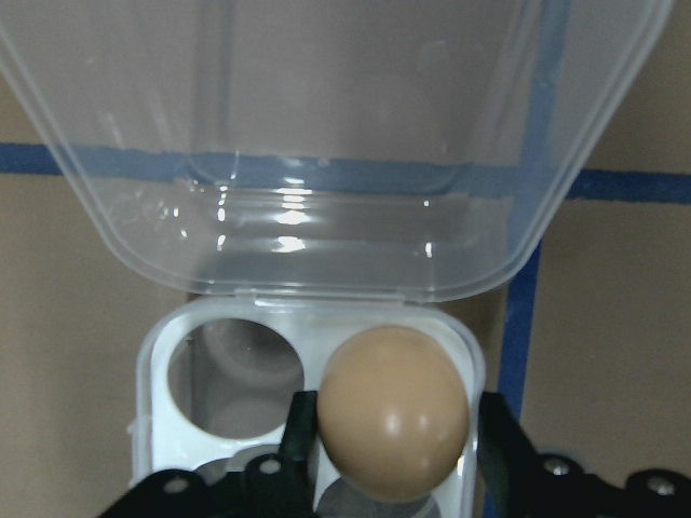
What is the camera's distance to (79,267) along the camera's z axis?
0.626 feet

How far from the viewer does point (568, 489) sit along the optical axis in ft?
0.326

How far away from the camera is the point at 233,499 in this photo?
3.95 inches

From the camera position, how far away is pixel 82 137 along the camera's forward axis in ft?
0.608

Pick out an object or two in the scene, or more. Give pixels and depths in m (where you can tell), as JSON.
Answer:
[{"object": "clear plastic egg tray", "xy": [173, 357]}, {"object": "brown egg", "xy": [392, 412], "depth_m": 0.131}]

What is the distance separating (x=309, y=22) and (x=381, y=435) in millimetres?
144

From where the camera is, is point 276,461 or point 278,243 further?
point 278,243

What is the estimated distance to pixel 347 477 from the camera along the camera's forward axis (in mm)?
135

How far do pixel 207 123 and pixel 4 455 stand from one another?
15.6 cm

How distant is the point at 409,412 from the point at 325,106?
11.5cm

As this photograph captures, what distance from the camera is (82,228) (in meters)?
0.189

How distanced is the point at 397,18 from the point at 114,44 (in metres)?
0.103

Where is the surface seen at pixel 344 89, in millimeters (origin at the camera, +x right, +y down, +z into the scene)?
(-2, -64, 186)

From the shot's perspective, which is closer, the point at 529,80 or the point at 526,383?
the point at 529,80

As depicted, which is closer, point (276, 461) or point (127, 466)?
point (276, 461)

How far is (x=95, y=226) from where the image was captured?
0.189 metres

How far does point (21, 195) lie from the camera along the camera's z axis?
0.186 metres

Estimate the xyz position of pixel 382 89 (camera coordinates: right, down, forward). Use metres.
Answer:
(0.012, -0.064, 0.187)
